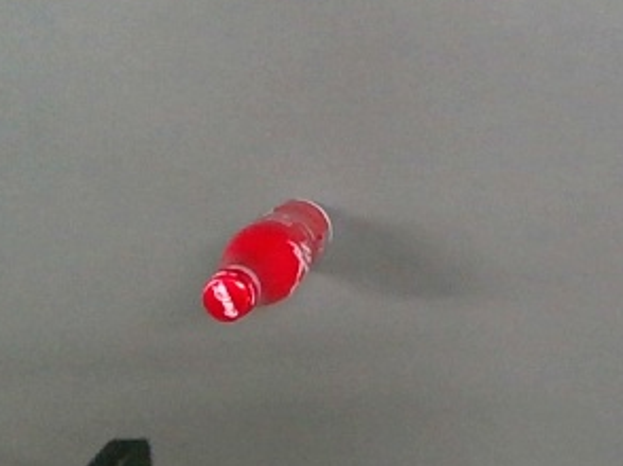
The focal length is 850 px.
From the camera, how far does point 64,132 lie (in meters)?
0.67

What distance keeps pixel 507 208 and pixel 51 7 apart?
369 millimetres

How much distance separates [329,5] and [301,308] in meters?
0.23

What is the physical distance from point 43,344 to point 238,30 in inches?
11.55

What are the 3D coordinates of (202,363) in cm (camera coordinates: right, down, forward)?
(-8.3, 10.1, 69.0)

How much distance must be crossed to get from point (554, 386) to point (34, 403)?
1.351ft

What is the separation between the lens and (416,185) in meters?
0.63

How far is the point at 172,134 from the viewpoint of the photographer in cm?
65.4

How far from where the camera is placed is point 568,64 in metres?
0.59

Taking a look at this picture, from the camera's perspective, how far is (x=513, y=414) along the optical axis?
65.4 cm

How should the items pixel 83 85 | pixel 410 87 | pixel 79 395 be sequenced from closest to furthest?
pixel 410 87
pixel 83 85
pixel 79 395

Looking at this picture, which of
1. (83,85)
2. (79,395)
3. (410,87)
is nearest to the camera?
(410,87)

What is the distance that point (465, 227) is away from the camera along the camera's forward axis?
628 mm

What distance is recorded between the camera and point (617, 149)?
59.4 cm

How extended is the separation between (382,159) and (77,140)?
232mm

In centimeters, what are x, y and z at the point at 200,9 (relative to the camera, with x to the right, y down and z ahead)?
(-8.2, -16.5, 62.9)

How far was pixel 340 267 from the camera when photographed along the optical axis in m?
0.65

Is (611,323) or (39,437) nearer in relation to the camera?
(611,323)

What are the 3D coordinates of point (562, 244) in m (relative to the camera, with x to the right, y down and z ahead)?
(0.188, 0.010, 0.617)

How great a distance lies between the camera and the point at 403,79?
61.4 cm

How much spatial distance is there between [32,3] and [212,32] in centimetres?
13.5

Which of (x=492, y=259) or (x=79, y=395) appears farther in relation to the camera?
(x=79, y=395)

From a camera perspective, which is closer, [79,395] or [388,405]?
[388,405]
